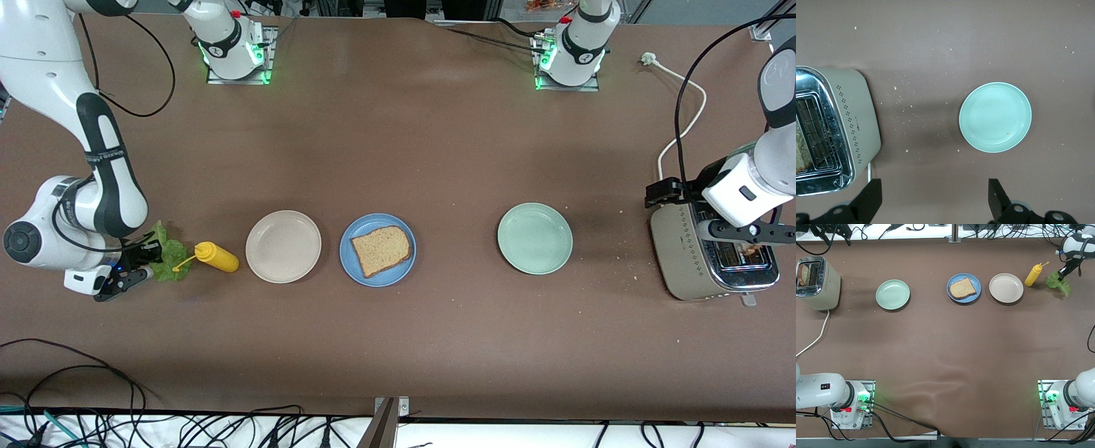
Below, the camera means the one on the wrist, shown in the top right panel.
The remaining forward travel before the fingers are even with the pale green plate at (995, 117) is 0.35 meters.
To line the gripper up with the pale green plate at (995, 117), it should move 0.15 meters right and 0.02 meters up.
